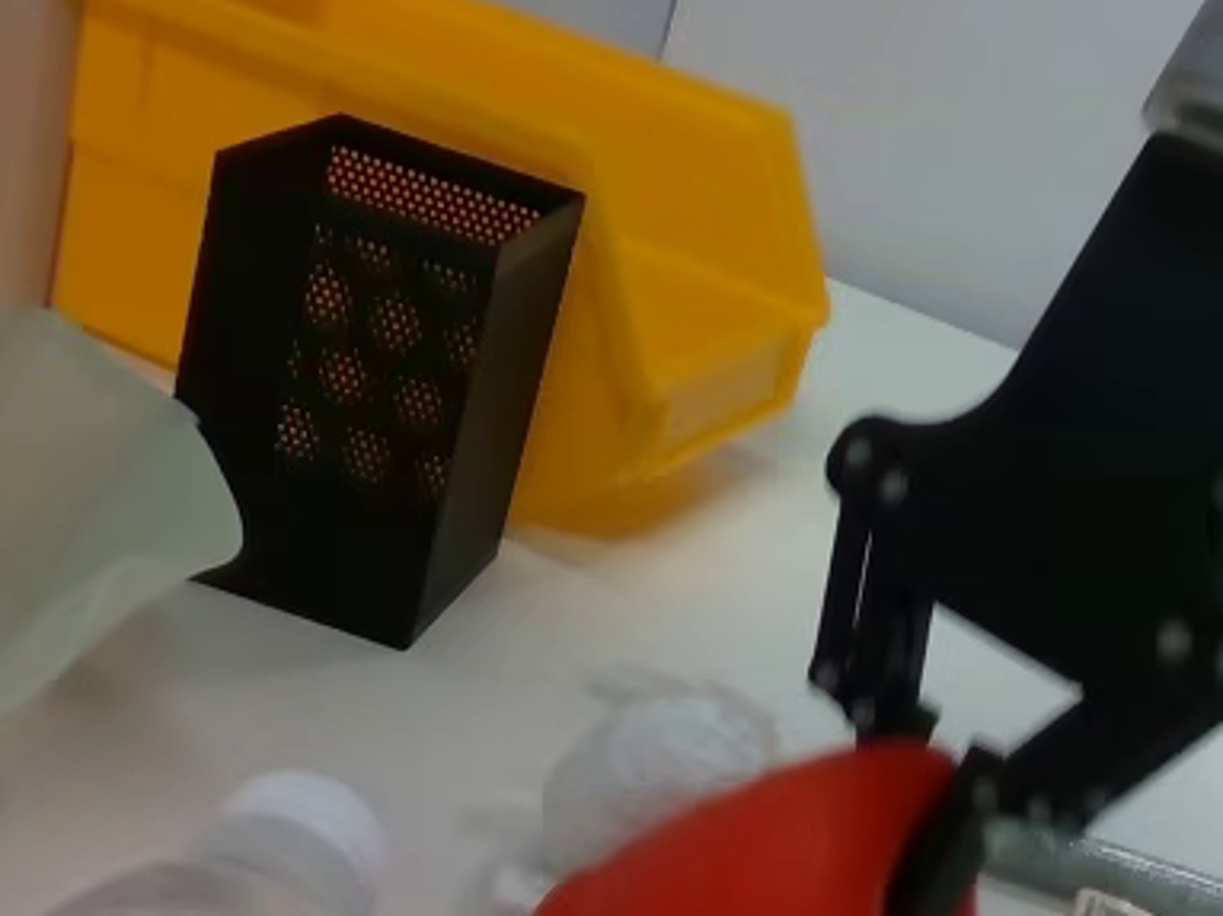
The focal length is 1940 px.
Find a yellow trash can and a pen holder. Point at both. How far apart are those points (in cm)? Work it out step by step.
Yellow trash can: pixel (215, 49), depth: about 56.4 cm
Pen holder: pixel (378, 295), depth: about 45.9 cm
Offset in the image plane: about 10.5 cm
Depth offset = 56.4 - 45.9 = 10.5 cm
Total distance = sqrt(offset in the image plane^2 + depth offset^2) = sqrt(10.5^2 + 10.5^2) = 14.8 cm
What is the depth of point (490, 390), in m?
0.48
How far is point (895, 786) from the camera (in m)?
0.33
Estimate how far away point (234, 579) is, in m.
0.49
